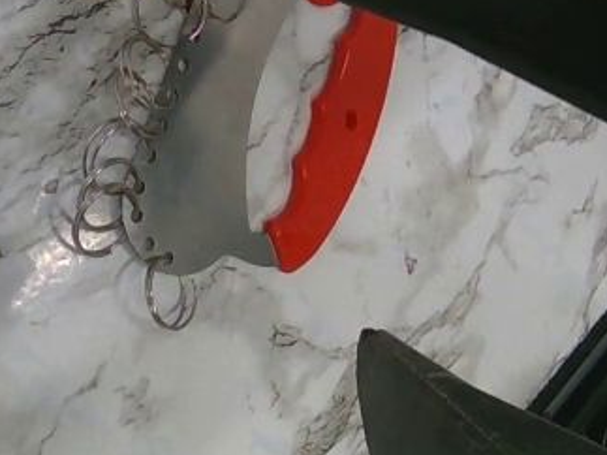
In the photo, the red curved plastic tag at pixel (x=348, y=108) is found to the right of the gripper.
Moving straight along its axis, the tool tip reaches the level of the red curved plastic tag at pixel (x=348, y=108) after thirteen centimetres.
